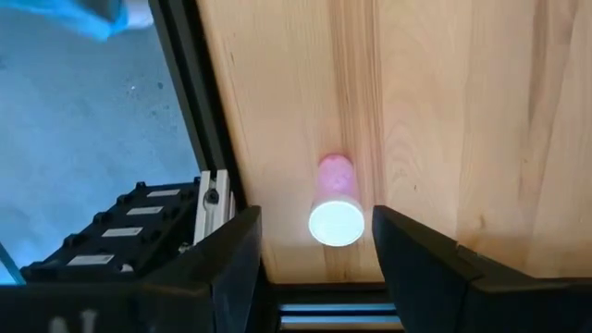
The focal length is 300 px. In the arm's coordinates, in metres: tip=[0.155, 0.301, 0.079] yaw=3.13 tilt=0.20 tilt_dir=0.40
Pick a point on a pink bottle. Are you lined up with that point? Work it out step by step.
Pink bottle: pixel (337, 200)
Where the gripper would land: (338, 132)
Offset right in the image: about 0.004 m
Offset up in the image: about -0.013 m
Image right, in the arm's axes = (cos(yaw), sin(yaw)) = (cos(3.13), sin(3.13)) = (-1.000, 0.012)
Image up, in the arm's axes = (-sin(yaw), cos(yaw)) = (-0.012, -1.000)
Move = offset right * image right + offset up * image up = 0.004 * (-1.000, 0.012) + (-0.013) * (-0.012, -1.000) = (-0.004, 0.013) m
Target = tip + move = (0.155, 0.301) + (-0.004, 0.013) = (0.151, 0.314) m
Distance to move = sqrt((-0.004)^2 + 0.013^2) = 0.014 m
Lined up (within 0.02 m)? 0.014 < 0.02, so yes
